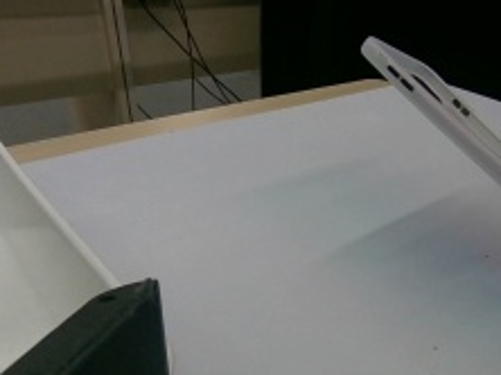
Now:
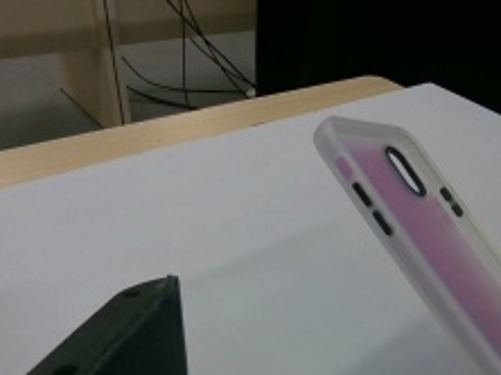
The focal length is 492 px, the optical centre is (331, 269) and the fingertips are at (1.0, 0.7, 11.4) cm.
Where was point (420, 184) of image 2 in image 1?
[437, 97]
